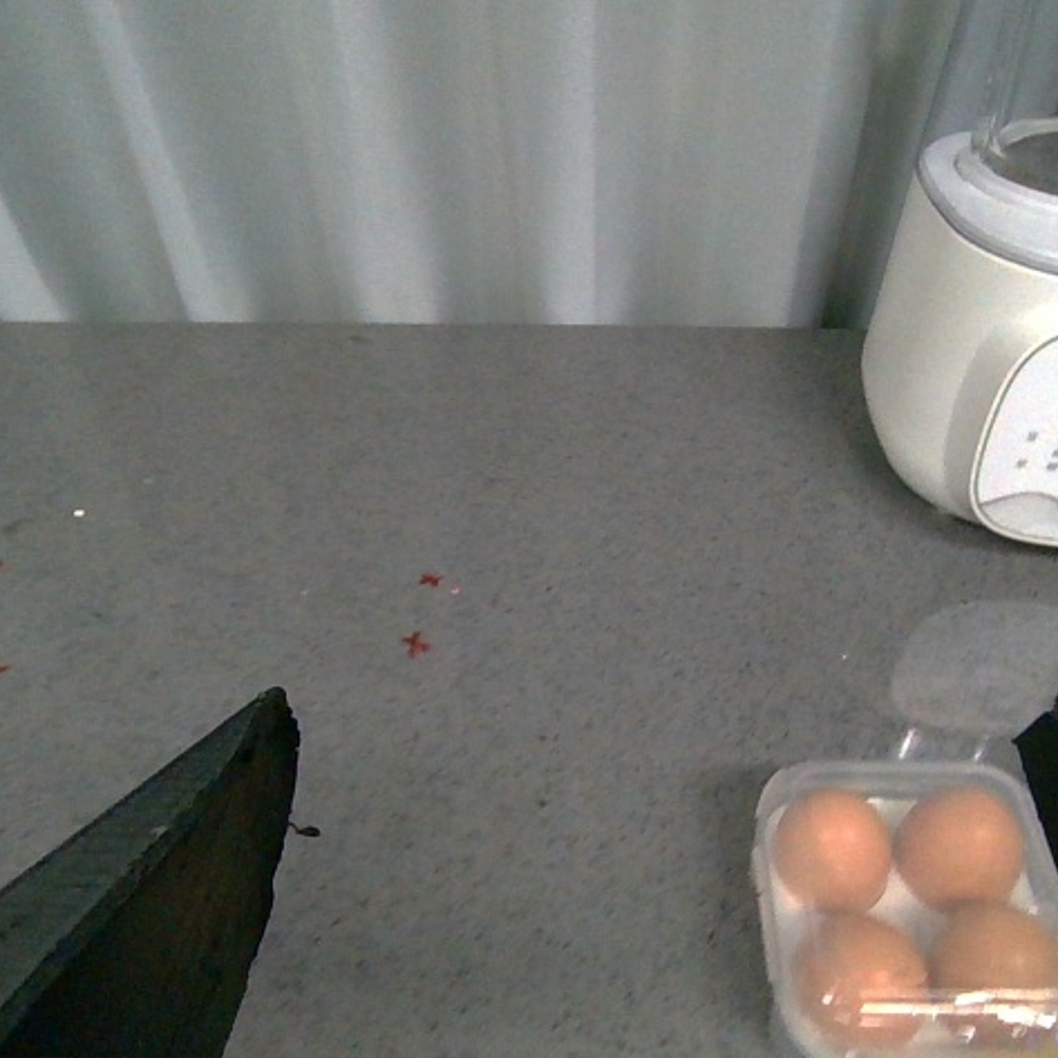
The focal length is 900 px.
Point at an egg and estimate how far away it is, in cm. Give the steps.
Pixel: (833, 839)
Opposite edges: (832, 790), (832, 909)
Size in pixels = 909 - 790 = 119 px
Real size ≈ 4.0 cm
Depth = focal length * real size / size in pixels = 900 * 4.0 / 119 = 30.3 cm
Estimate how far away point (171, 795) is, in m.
0.078
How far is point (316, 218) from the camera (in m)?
0.672
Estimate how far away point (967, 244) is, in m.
0.441
